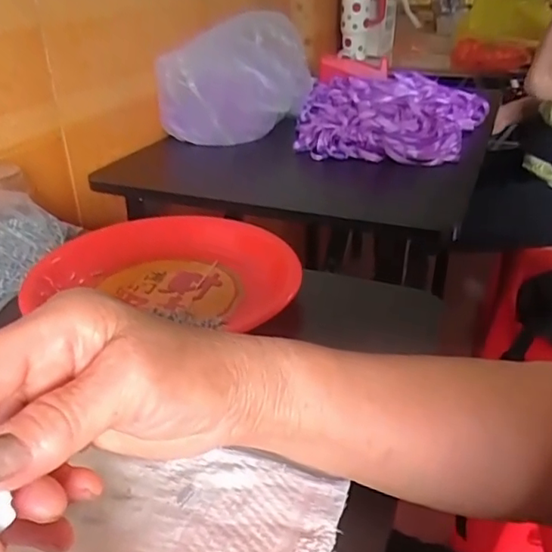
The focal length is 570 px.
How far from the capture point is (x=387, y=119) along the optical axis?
0.823 meters

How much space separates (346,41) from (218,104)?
3.504ft

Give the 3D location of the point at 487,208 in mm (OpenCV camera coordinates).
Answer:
(473, -152, 1287)

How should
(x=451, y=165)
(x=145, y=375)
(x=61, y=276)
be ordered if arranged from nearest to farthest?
(x=145, y=375)
(x=61, y=276)
(x=451, y=165)

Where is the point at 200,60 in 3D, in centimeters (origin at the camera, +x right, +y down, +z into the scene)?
(-10.2, -29.3, 77.7)

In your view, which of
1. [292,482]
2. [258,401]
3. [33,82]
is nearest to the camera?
[258,401]

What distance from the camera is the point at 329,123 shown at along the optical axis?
0.843m

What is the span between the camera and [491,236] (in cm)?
130.9

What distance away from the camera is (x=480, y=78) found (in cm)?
164.3

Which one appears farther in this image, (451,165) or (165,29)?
(165,29)

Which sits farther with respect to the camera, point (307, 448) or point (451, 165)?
point (451, 165)

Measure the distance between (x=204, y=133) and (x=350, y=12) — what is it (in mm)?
943

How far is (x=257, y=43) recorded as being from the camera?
0.877 meters

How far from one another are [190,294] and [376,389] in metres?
0.250

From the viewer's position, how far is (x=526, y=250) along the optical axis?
1.309 meters

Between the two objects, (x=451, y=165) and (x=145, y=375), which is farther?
(x=451, y=165)

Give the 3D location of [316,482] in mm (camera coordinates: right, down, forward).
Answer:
(22, 113, 313)

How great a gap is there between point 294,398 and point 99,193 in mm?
597

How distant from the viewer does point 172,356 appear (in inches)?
8.60

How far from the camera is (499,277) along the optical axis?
4.598 feet

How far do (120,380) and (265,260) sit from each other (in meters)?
0.320

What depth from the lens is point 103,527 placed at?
0.290m

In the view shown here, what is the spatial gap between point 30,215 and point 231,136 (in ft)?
1.305
